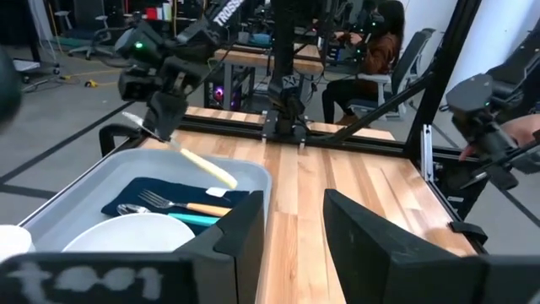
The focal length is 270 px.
- How much do the fingers need to go left or right to get in line with the cup at pixel (15,236), in inches? Just the number. Positive means right.
= -11.4
- What's the camera's distance to the cup at pixel (15,236), in inches? Just the number.
= 11.6
